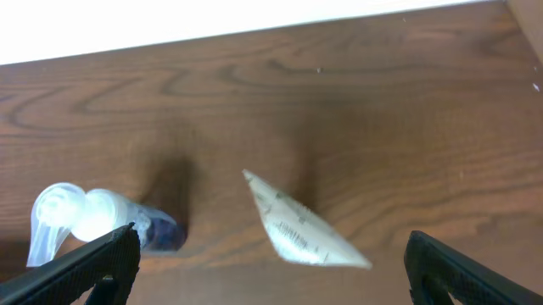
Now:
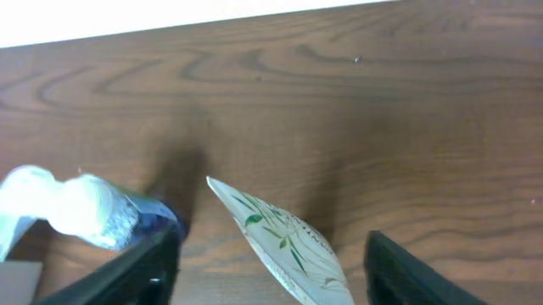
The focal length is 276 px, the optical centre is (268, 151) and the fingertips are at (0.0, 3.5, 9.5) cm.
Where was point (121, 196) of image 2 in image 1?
[133, 204]
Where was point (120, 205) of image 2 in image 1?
[133, 212]
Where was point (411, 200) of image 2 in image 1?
[373, 184]
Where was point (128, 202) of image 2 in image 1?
[139, 209]
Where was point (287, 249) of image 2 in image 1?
[307, 223]
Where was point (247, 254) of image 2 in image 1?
[244, 246]
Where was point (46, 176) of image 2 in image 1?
[77, 191]
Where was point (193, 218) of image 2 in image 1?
[190, 221]
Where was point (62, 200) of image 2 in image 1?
[89, 211]
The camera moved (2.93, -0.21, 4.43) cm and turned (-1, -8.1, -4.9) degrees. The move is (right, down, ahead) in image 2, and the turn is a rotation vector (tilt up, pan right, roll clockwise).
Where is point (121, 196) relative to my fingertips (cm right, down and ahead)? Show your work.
In image 1: (133, 204)
Lens distortion: small
With the camera's turn undone = (133, 204) rotated by (1, 8.1, 4.9) degrees = (175, 187)
Disparity in x = 175 − 121 = 54 px
Pixels from centre = 175 − 268 = -93 px
Depth = (focal length × move right − pixels from centre × move ahead) / disparity = (276 × 2.93 − (-93) × 4.43) / 54 = (808.68 − (-411.99)) / 54 = 1220.67 / 54 = 22.6 cm
Right of the camera = (x − centre x) × depth / focal length = (121 − 268) × 22.6 / 276 = -12.0 cm
Down from the camera = (y − centre y) × depth / focal length = (196 − 151) × 22.6 / 276 = 3.7 cm
Offset = (right, down, depth) − fingertips = (-12.0, 3.7, 22.6) − (0.0, 3.5, 9.5) = (-12.0, 0.2, 13.1) cm
Would closing now pinch that exact spot? no
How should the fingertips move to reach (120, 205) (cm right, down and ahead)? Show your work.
In image 1: (133, 212)
Lens distortion: small
With the camera's turn undone = (133, 212) rotated by (1, 8.1, 4.9) degrees = (175, 194)
Disparity in x = 175 − 120 = 55 px
Pixels from centre = 175 − 268 = -93 px
Depth = (focal length × move right − pixels from centre × move ahead) / disparity = (276 × 2.93 − (-93) × 4.43) / 55 = (808.68 − (-411.99)) / 55 = 1220.67 / 55 = 22.2 cm
Right of the camera ≈ -12.1 cm
Down from the camera ≈ 4.4 cm
Offset = (right, down, depth) − fingertips = (-12.1, 4.4, 22.2) − (0.0, 3.5, 9.5) = (-12.1, 0.9, 12.7) cm
Would closing now pinch that exact spot? no
